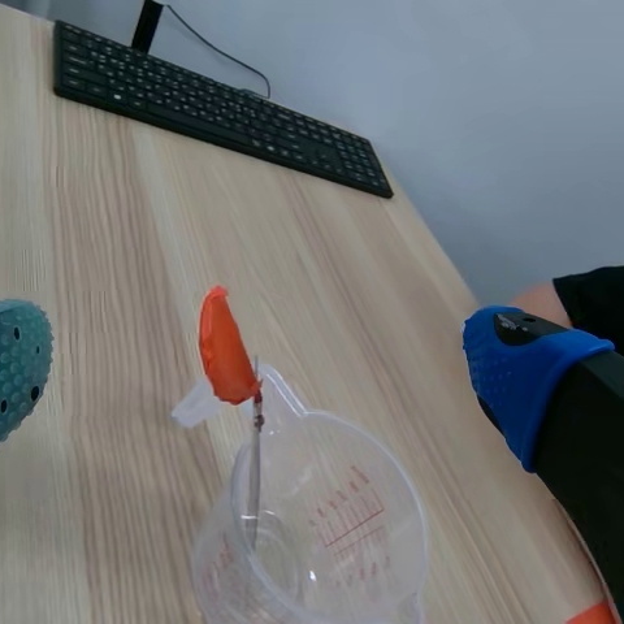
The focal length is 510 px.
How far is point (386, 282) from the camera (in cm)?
53.4
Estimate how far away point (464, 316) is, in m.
0.573
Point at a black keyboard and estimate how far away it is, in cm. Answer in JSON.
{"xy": [104, 74], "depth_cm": 48.7}
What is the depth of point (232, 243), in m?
0.442
